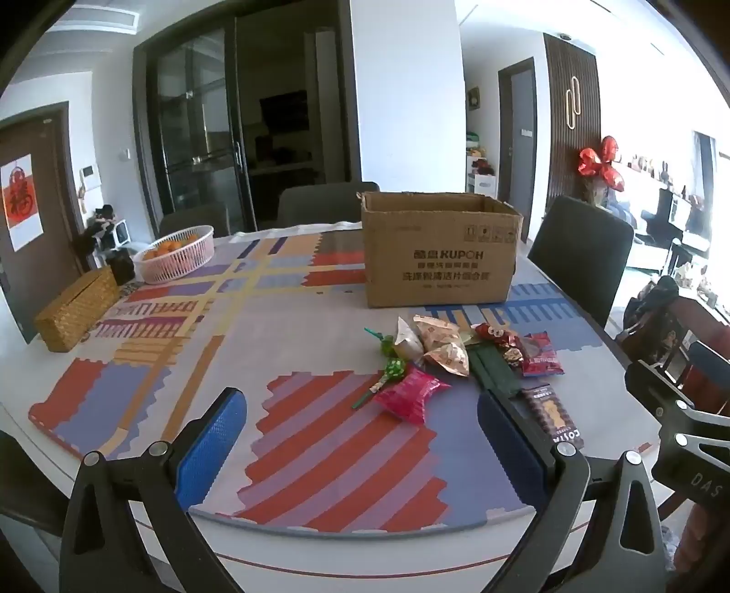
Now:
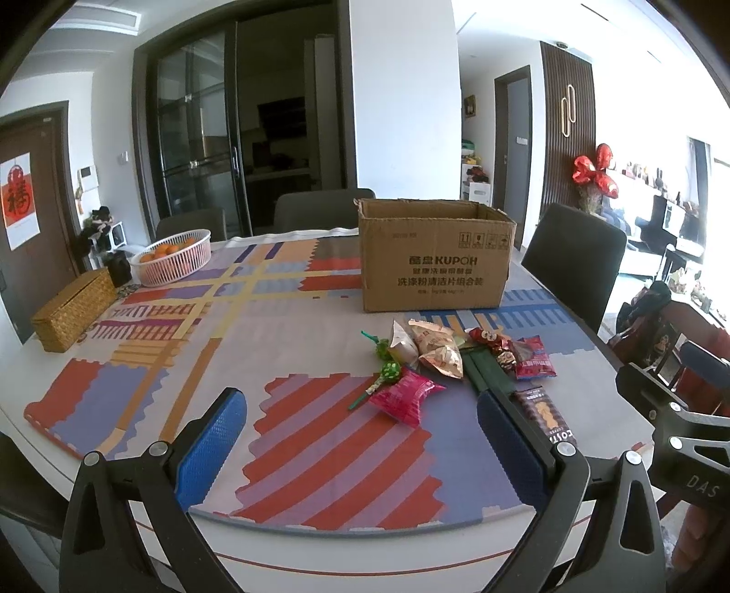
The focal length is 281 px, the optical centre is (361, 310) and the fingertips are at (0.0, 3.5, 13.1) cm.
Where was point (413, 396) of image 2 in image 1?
[417, 395]
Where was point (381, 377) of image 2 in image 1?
[385, 375]
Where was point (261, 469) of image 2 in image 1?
[263, 469]
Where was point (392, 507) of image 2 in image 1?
[395, 509]
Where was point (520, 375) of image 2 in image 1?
[527, 372]
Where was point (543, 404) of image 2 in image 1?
[550, 403]
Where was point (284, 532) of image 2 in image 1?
[286, 533]
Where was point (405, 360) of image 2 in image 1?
[410, 357]
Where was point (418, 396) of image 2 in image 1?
[423, 395]
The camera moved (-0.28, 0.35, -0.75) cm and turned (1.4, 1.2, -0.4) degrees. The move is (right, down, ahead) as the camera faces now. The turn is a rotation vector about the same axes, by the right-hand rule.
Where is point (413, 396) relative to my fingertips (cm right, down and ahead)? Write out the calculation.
Match in image 1: (417, 395)
Lens distortion: small
With the camera's turn undone = (417, 395) rotated by (-1.4, -1.2, 0.4) degrees = (411, 403)
Parallax in y = 403 - 396 = 7 px, too small to triangulate
Estimated depth ~ 26.3 cm
Right of the camera ~ 5.1 cm
Down from the camera ~ 8.5 cm
From the fingertips = (right, down, depth) - fingertips = (5.1, 8.5, 26.3) - (0.0, 3.5, 13.1) = (5.1, 5.0, 13.2) cm
Would closing now pinch that exact spot? no
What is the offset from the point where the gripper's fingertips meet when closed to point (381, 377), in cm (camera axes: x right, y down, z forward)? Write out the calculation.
Match in image 1: (385, 375)
Lens distortion: small
With the camera's turn undone = (385, 375) rotated by (-1.4, -1.2, 0.4) degrees = (379, 382)
Parallax in y = 382 - 377 = 5 px, too small to triangulate
Estimated depth ~ 30.8 cm
Right of the camera ~ 2.2 cm
Down from the camera ~ 7.6 cm
From the fingertips = (right, down, depth) - fingertips = (2.2, 7.6, 30.8) - (0.0, 3.5, 13.1) = (2.2, 4.1, 17.7) cm
Would closing now pinch that exact spot? no
